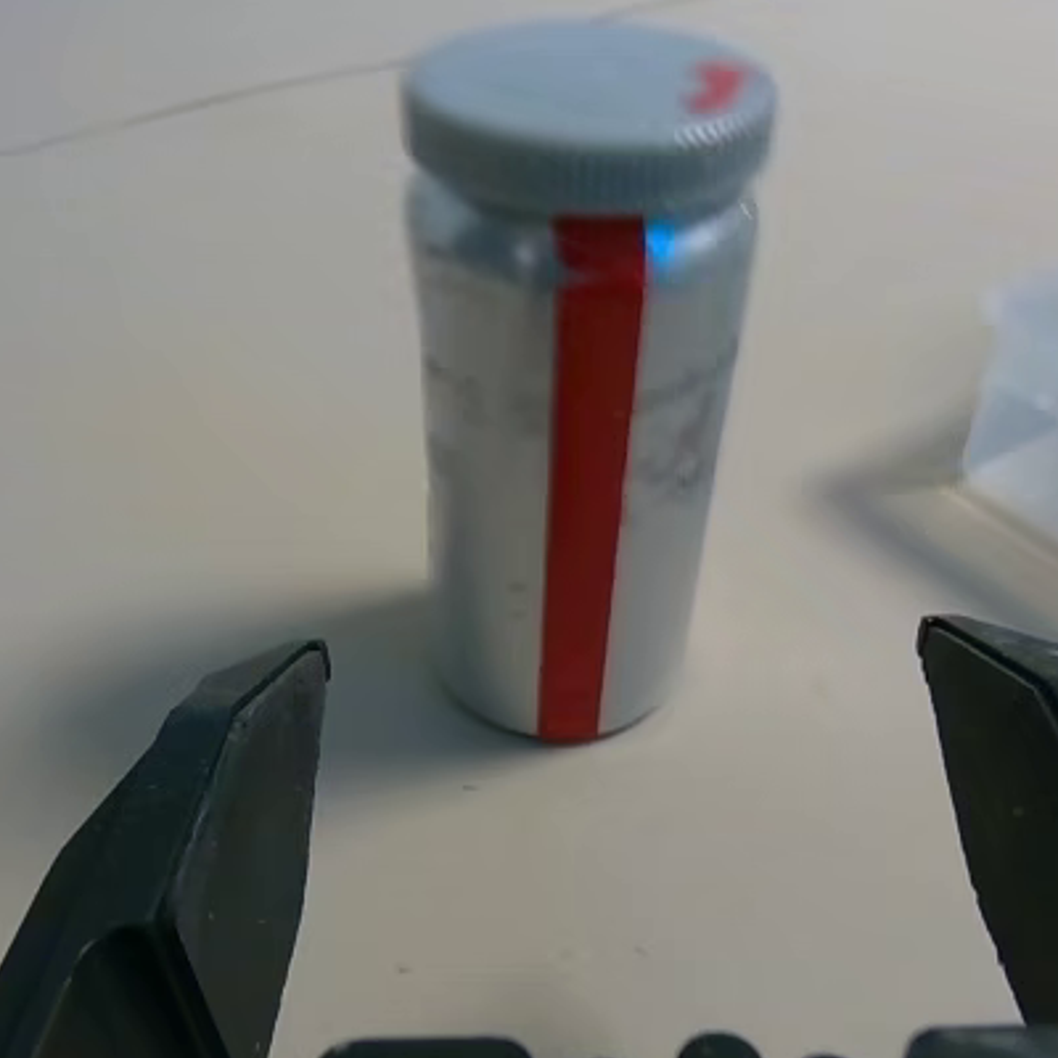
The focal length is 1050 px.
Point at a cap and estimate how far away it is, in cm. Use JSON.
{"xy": [538, 117], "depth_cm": 12.5}
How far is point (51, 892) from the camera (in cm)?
8.1
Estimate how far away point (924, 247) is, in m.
0.376
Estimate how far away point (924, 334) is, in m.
0.329
